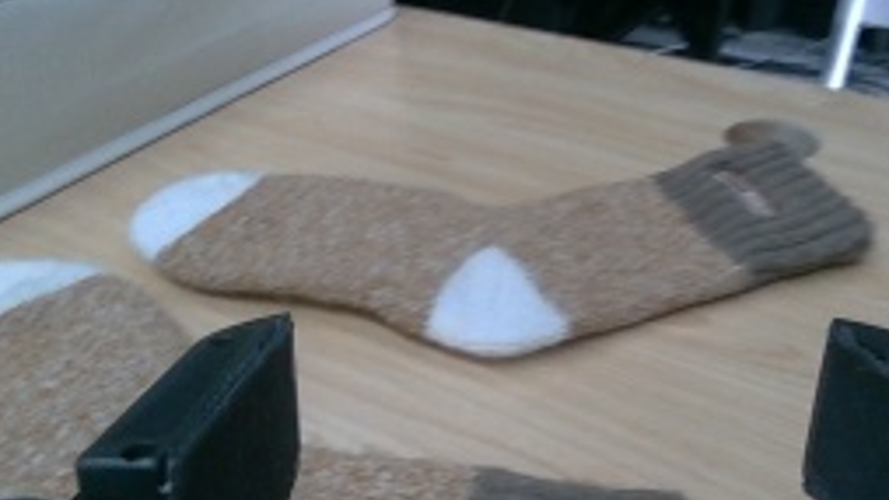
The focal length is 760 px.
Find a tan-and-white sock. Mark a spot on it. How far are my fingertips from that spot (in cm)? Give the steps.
Where the fingertips would meet: pixel (538, 376), depth ≈ 11.2 cm
Tan-and-white sock: pixel (502, 281), depth ≈ 30.5 cm
Forward = object depth - fingertip depth = 30.5 - 11.2 = 19.3 cm
Right of the fingertips ≈ 0.1 cm
Down from the fingertips ≈ -2.7 cm
Straight-line distance = sqrt(forward^2 + right^2 + down^2) = sqrt(19.3^2 + 0.1^2 + (-2.7)^2) = 19.5 cm
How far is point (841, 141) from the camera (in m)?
0.41
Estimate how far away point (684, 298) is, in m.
0.30
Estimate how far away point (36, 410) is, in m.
0.27
